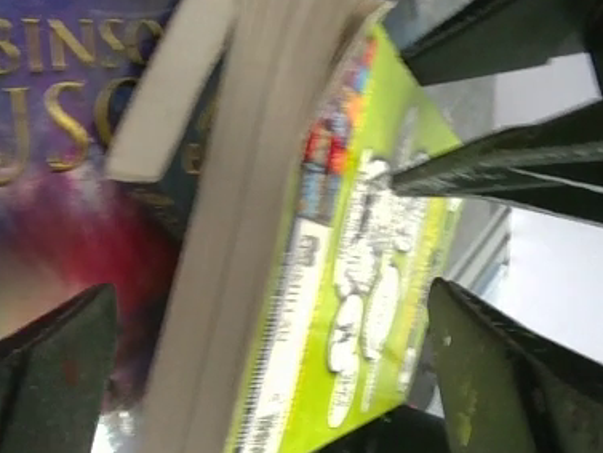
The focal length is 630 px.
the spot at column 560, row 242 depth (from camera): 59.5 cm.
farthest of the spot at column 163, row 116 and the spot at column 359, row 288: The spot at column 359, row 288.
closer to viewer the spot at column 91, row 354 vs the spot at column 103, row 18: The spot at column 91, row 354.
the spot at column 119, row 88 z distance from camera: 15.8 cm.
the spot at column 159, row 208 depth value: 15.9 cm.
